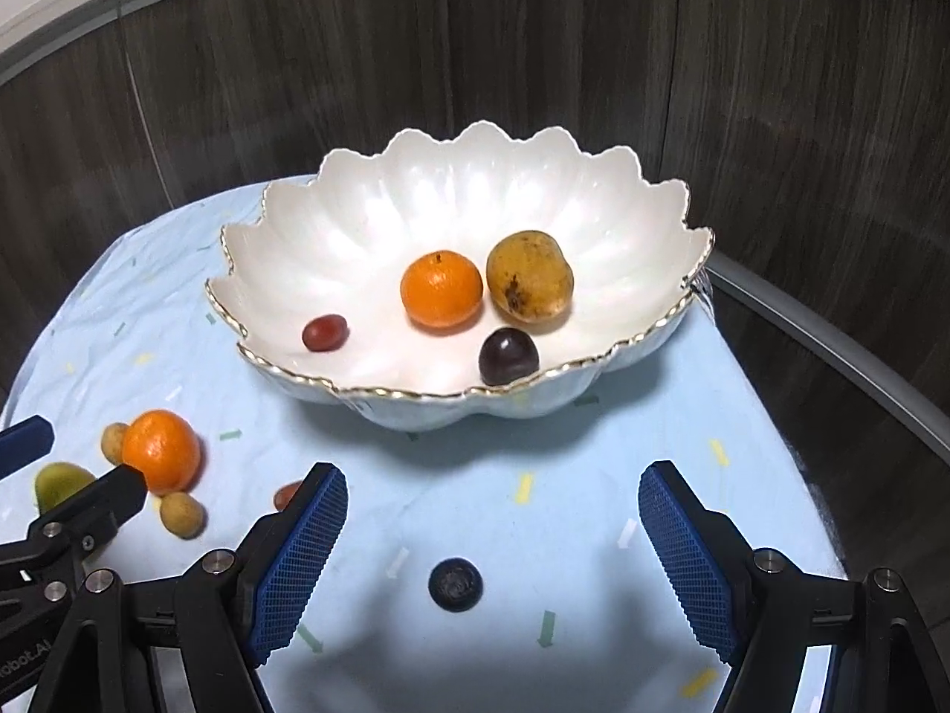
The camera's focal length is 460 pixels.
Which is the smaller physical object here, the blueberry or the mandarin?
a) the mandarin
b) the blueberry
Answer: b
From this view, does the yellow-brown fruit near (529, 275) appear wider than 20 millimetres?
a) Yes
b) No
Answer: a
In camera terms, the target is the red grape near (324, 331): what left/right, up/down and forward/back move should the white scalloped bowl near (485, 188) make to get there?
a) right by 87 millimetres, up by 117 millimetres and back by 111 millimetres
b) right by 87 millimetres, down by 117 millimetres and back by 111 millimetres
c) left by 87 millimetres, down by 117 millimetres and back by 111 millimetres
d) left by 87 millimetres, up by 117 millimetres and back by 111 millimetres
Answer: c
